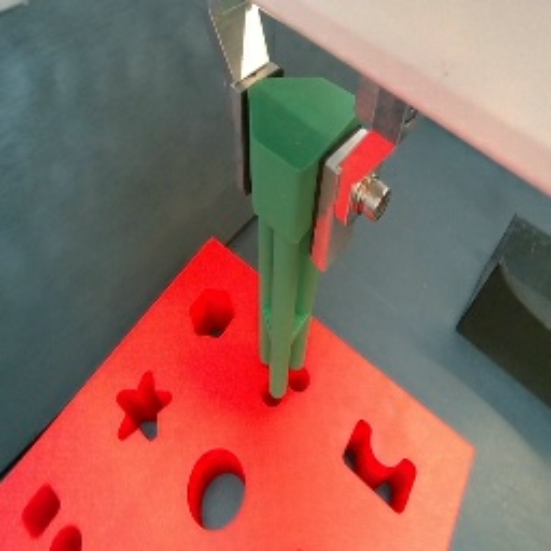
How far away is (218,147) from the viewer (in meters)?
0.340

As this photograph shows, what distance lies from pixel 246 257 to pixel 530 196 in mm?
334

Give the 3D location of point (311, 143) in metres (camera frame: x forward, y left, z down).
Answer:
(0.116, -0.014, -0.035)

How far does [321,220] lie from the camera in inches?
4.94

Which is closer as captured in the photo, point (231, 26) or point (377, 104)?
point (377, 104)

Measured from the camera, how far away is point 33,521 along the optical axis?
20.4 centimetres

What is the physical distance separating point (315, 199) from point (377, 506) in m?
0.154

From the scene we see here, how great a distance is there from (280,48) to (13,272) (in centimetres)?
30.7

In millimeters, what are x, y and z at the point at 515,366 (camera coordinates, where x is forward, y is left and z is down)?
(282, -208, 57)

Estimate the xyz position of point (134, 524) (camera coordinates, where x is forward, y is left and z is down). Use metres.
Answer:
(0.196, 0.079, 0.109)

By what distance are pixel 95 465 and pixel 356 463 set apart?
0.179m

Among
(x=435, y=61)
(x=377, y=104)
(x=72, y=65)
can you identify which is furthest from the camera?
(x=72, y=65)

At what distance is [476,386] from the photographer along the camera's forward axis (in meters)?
0.286

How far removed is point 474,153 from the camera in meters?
0.423

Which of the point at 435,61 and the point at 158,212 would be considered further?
the point at 158,212

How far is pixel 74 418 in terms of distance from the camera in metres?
0.224

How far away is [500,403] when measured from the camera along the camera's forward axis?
0.279m

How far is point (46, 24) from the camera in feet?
0.850

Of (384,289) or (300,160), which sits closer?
(300,160)

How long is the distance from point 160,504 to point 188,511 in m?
0.017

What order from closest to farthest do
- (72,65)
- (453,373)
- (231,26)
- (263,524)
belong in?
(231,26) < (263,524) < (72,65) < (453,373)

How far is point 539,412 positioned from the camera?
10.85 inches

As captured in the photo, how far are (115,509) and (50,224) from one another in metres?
0.170
